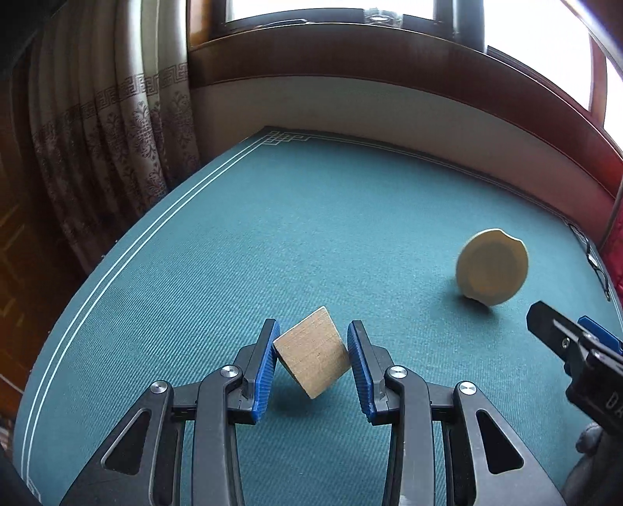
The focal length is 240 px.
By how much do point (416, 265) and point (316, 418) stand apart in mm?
144

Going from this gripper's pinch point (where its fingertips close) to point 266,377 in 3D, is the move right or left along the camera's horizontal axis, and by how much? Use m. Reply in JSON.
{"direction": "left", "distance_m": 0.017}

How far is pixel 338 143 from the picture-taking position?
0.38m

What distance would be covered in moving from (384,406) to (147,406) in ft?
0.25

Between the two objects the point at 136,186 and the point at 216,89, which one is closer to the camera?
the point at 216,89

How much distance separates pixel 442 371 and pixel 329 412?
0.253 ft

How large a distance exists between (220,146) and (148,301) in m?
0.47

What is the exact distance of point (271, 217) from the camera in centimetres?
23.1

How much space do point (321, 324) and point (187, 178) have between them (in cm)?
57.9

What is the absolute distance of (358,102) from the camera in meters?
0.36

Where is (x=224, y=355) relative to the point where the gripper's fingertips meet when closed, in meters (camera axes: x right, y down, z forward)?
(-0.055, 0.023, 0.007)

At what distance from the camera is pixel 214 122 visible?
1.506 feet

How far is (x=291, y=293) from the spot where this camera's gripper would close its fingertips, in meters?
0.04

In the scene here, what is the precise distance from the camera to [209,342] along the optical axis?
0.14 metres

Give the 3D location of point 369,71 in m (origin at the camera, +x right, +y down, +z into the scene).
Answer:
(0.101, -0.334, 0.310)

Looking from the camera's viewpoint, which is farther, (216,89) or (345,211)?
(216,89)

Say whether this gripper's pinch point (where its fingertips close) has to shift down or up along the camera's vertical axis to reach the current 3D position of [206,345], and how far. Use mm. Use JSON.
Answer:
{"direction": "down", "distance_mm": 19}

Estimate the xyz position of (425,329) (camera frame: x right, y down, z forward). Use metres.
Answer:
(0.080, 0.046, 0.150)

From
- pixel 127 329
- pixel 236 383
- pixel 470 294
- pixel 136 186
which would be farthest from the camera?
pixel 136 186

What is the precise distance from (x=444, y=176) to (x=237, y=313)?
0.35 metres

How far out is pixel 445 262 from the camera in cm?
19.5

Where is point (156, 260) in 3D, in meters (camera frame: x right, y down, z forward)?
(-0.144, -0.003, 0.191)

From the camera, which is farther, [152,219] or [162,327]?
[152,219]

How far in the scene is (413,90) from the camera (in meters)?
0.31

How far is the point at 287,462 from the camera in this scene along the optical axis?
9.5 centimetres

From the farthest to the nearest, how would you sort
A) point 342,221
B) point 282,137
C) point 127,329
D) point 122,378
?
point 282,137
point 342,221
point 127,329
point 122,378

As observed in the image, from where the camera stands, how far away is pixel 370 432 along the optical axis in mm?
107
